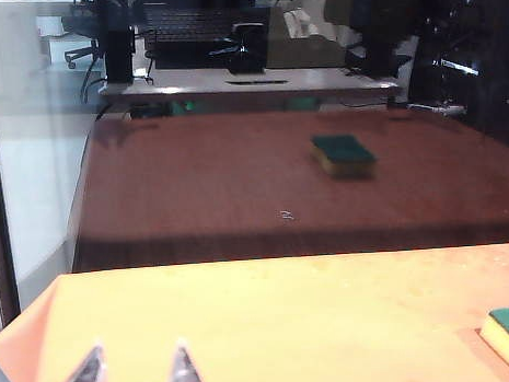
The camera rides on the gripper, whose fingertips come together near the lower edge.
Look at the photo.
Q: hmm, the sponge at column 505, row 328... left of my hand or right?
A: right
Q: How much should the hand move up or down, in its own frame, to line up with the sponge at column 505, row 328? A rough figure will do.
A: 22 centimetres down
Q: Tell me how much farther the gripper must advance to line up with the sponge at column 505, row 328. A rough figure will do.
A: 22 centimetres
